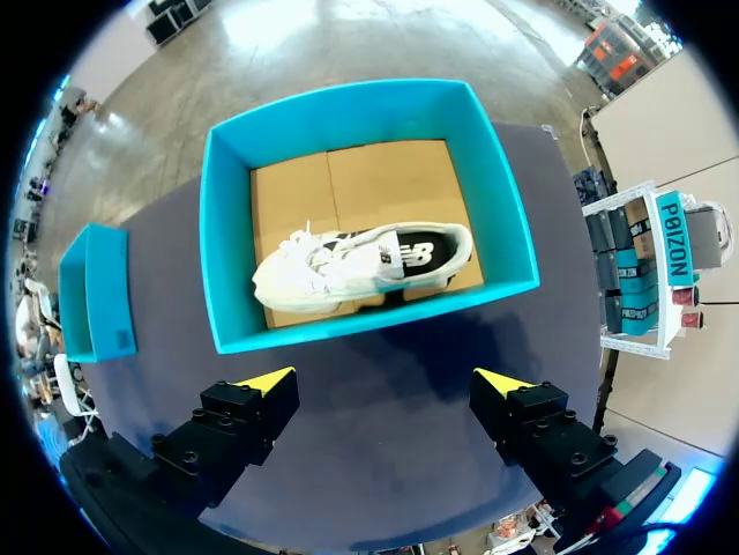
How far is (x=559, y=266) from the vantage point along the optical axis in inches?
15.43

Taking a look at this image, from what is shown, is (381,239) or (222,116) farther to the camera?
(222,116)

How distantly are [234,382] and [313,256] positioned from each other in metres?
0.28

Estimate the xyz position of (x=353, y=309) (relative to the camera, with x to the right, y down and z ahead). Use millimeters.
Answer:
(-47, 37, 358)

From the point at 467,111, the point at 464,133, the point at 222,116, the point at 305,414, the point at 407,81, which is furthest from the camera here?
the point at 222,116

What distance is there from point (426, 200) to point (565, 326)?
370 mm

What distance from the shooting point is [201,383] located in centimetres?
34.0

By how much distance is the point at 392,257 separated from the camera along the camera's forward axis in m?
0.26

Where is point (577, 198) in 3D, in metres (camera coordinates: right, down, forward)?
(0.443, -0.198, 0.405)

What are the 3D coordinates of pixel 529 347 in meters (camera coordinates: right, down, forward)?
(0.264, 0.116, 0.382)

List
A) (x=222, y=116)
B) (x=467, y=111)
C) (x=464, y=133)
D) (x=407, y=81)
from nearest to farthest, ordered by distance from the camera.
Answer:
(x=407, y=81), (x=467, y=111), (x=464, y=133), (x=222, y=116)

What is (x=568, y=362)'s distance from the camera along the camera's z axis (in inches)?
15.27

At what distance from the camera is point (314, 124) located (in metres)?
0.29

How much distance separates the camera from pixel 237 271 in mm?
287

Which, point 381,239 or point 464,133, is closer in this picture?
point 381,239

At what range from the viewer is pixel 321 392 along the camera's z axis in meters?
0.36

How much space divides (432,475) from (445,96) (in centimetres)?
65.4

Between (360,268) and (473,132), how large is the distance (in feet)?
0.82

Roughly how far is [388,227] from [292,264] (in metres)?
0.12

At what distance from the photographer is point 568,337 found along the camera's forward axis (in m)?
0.39

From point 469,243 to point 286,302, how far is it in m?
0.23

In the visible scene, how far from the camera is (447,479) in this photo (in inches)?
14.31

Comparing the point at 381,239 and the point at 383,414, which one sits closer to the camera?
the point at 381,239
